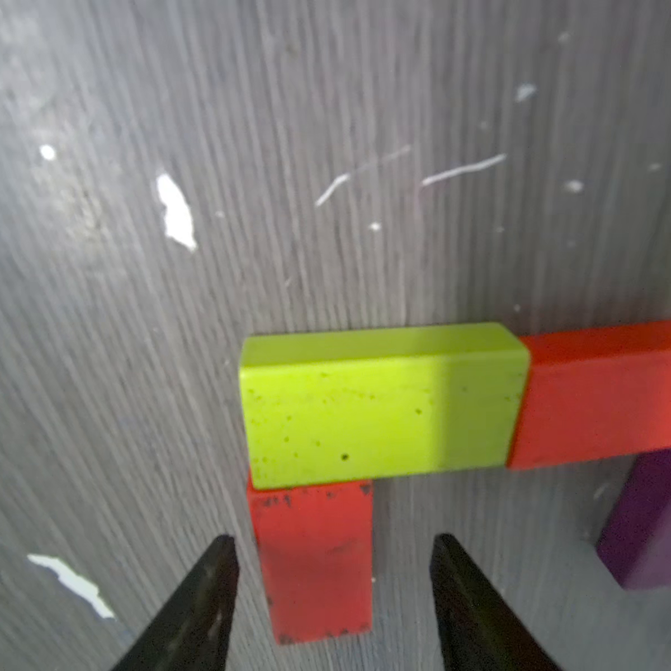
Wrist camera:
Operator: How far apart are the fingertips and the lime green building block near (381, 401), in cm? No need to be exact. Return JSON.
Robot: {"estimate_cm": 4}
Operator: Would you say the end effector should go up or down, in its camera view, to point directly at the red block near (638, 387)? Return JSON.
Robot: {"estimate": "up"}
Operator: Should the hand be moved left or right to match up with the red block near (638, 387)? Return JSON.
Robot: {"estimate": "right"}
